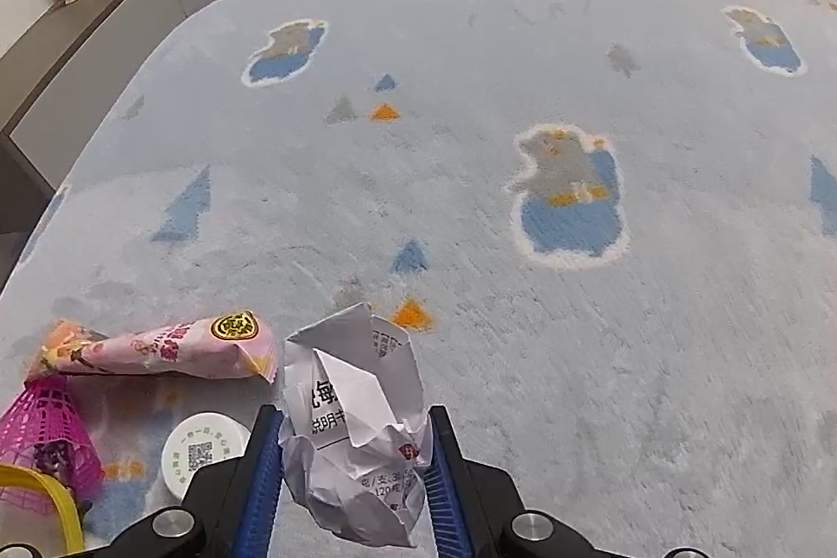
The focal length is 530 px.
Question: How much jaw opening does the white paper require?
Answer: ~3.0 centimetres.

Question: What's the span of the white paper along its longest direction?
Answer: ~5.2 centimetres.

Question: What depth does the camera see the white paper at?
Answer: ~10.3 centimetres.

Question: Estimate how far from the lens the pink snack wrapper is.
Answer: ~19.6 centimetres.

